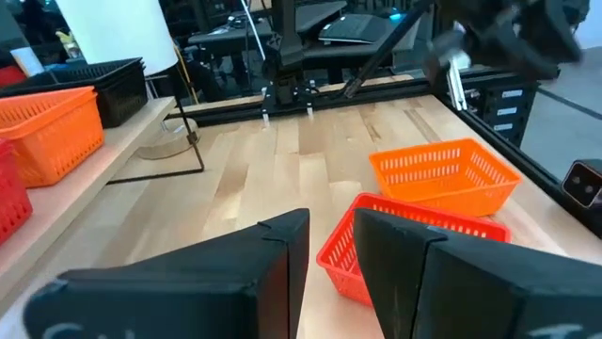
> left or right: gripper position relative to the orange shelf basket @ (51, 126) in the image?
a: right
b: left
a: right
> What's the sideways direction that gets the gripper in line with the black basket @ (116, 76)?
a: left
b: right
a: left
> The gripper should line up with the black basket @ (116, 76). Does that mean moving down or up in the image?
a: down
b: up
b: up
